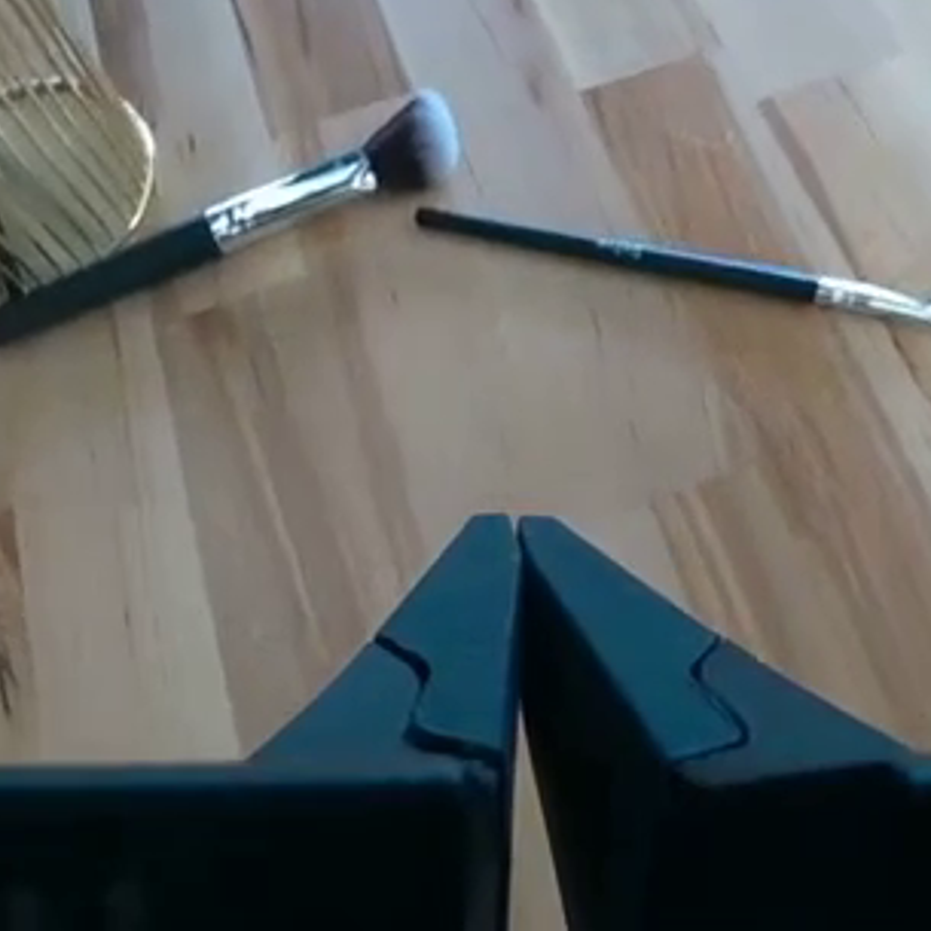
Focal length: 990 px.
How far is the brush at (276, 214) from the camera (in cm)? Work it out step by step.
Physical size: about 12.4 cm
Edge pixels: (50, 329), (453, 126)
Size in the image = sqrt((453 - 50)^2 + (329 - 126)^2) = 451 px
Depth = focal length * physical size / size in the image = 990 * 12.4 / 451 = 27.2 cm
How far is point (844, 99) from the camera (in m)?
0.271
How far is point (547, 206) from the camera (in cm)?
26.7
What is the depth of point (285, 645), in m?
0.228
